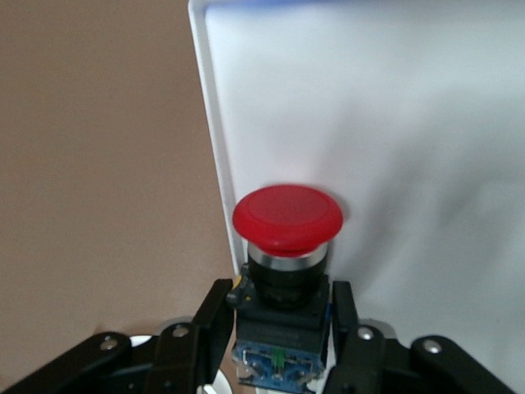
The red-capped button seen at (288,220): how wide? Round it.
4 cm or so.
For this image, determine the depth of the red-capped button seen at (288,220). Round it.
Estimated at 13 cm.
